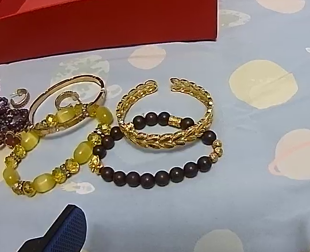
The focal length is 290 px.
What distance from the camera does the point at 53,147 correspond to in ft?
0.614

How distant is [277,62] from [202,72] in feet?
0.182

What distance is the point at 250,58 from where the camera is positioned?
0.205 meters

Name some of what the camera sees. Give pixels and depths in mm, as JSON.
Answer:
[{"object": "gold leaf cuff", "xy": [165, 139], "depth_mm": 159}]

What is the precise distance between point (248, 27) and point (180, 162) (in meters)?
0.136

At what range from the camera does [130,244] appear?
14.1cm

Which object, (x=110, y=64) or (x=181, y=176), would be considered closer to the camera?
(x=181, y=176)

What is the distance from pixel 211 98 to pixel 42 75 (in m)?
0.143

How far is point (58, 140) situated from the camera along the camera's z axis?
7.49 inches

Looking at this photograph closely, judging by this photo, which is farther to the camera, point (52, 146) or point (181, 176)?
point (52, 146)

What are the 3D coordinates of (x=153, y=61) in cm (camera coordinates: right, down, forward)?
(-0.2, -4.8, 21.9)

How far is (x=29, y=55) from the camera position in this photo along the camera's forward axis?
0.249 metres

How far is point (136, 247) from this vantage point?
0.140 metres

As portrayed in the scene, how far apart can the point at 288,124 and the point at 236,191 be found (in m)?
0.055

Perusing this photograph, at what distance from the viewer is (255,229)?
0.133 metres

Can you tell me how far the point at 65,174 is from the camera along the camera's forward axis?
0.170m

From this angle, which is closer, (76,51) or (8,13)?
(76,51)

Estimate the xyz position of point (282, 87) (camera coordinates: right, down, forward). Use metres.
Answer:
(0.085, -0.026, 0.183)
